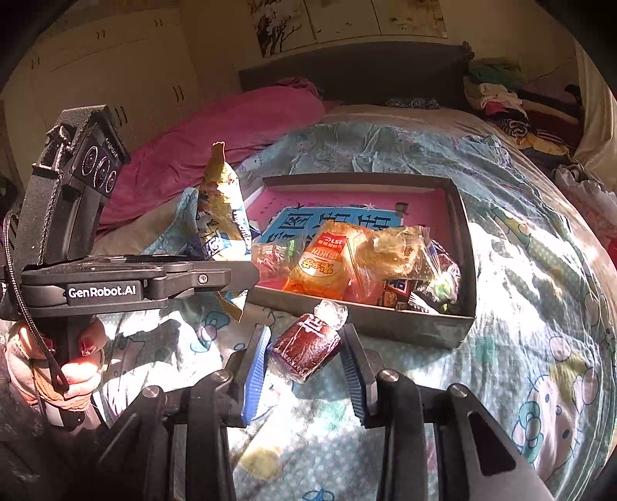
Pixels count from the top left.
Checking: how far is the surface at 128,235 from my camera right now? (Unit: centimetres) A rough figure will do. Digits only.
46
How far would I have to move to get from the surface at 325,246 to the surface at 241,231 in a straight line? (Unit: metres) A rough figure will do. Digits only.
0.09
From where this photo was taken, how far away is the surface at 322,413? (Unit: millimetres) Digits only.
139
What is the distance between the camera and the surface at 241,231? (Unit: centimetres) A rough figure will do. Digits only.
15
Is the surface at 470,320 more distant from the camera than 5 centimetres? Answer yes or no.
Yes.
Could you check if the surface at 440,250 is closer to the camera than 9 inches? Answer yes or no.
Yes.
